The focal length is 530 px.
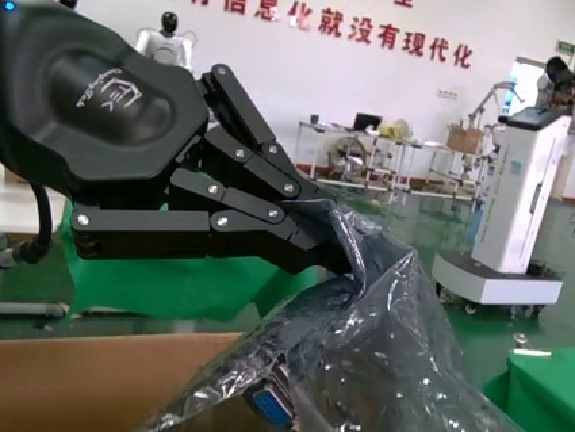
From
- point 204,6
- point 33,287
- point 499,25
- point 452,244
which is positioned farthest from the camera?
point 499,25

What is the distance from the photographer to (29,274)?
8.130 ft

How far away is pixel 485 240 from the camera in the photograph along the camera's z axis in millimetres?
2993

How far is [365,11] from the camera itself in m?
5.274

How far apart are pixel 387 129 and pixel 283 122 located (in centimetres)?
104.0

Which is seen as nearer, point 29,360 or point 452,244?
point 29,360

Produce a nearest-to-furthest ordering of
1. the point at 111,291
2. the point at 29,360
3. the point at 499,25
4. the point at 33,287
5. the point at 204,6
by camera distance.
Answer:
the point at 29,360
the point at 111,291
the point at 33,287
the point at 204,6
the point at 499,25

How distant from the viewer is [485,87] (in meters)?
5.680

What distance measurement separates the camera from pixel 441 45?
548.7 cm

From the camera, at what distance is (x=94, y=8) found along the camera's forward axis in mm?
4795

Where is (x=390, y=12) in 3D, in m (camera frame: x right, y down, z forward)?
(1.034, -2.027, 5.322)

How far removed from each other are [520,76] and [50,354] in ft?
20.560

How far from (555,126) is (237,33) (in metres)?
3.268

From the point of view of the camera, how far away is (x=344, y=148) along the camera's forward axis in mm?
5303

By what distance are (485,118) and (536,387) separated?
5.332 meters

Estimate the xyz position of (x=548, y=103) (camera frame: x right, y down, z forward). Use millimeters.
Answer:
(1462, -631, 2876)

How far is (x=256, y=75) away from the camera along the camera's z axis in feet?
17.041

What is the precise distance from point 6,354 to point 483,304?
9.118 ft

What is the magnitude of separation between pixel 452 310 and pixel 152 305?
2.088 m

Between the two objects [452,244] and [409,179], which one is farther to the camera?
[409,179]

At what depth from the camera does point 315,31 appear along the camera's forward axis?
5219mm

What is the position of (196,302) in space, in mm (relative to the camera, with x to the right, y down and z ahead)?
(-209, 203, 1252)

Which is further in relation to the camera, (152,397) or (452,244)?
(452,244)
